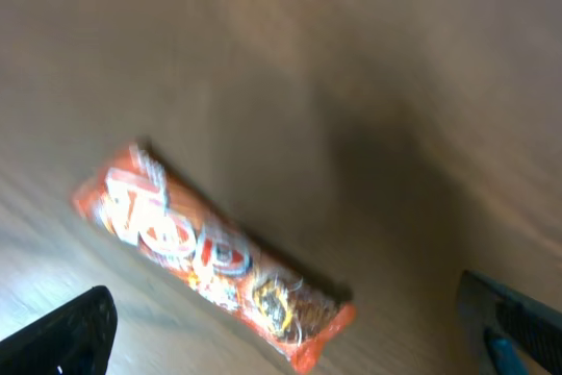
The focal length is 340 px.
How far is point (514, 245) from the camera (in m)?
0.265
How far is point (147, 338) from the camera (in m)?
0.197
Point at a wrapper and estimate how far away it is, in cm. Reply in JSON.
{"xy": [136, 199], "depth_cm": 19.5}
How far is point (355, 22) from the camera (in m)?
0.261
